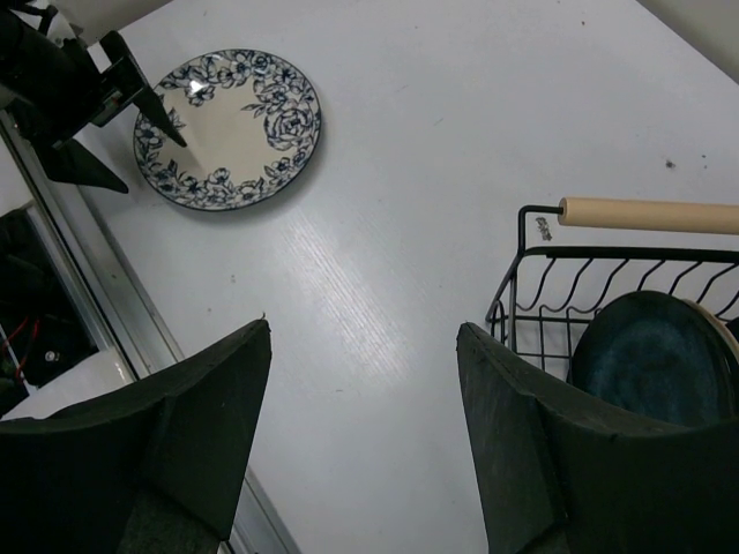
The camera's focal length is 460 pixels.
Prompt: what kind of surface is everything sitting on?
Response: A smooth white tabletop

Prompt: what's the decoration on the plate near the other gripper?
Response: It has dark blue flowers and leaves around the rim on an off-white background.

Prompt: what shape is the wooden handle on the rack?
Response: It's a long, straight cylinder.

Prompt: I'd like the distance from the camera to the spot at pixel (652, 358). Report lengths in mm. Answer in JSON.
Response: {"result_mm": 340}

